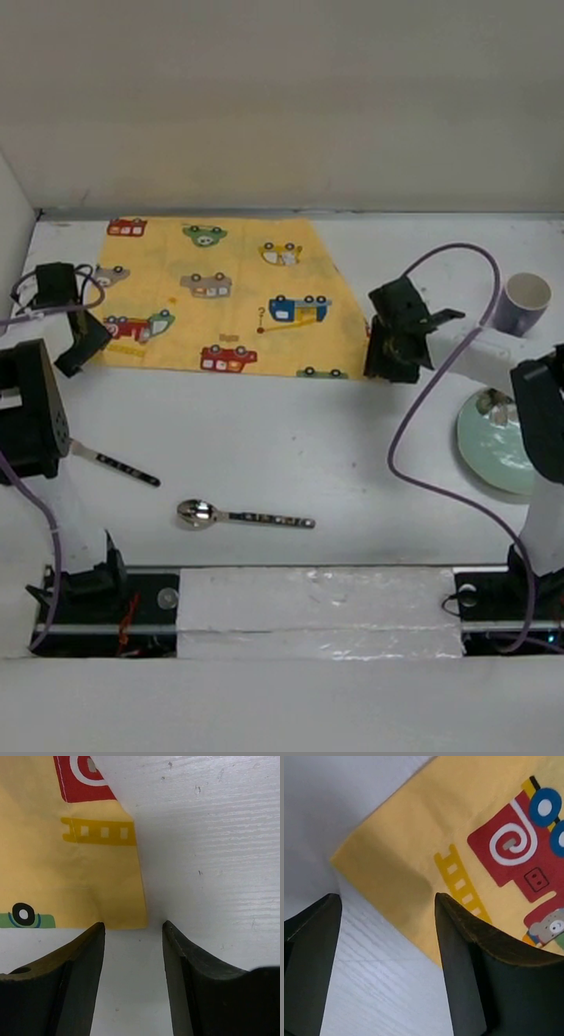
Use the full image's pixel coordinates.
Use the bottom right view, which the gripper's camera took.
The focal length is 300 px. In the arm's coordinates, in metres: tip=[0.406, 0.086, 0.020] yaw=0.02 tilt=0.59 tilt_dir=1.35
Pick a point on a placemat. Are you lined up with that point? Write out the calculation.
Placemat: at (456, 816)
Going straight down, the gripper lands at: (384, 893)
Error right in the picture ~ 0.037 m
Error up in the picture ~ 0.039 m
Picture right, in the arm's axes = (cos(yaw), sin(yaw)) = (cos(0.02), sin(0.02)) = (1.000, 0.020)
Picture up, in the arm's axes = (-sin(yaw), cos(yaw)) = (-0.020, 1.000)
Move = error right * picture right + error up * picture up = 0.037 * (1.000, 0.020) + 0.039 * (-0.020, 1.000) = (0.036, 0.040) m
Target = tip + move = (0.406, 0.086) + (0.036, 0.040) = (0.442, 0.126) m
Length of the move = sqrt(0.036**2 + 0.040**2) = 0.054 m
Lined up (within 0.02 m)? 0.054 >= 0.02, so no
